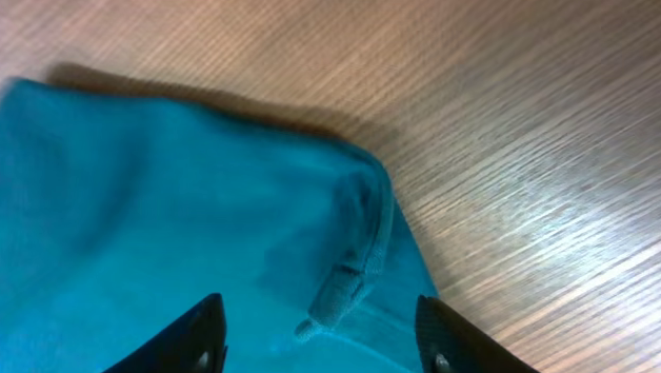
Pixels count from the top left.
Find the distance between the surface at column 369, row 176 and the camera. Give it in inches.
approx. 5.7 in
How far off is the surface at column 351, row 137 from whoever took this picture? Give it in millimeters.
approx. 144 mm
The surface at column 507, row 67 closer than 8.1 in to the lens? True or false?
true
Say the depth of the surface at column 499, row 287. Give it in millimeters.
approx. 162 mm
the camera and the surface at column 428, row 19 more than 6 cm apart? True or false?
true
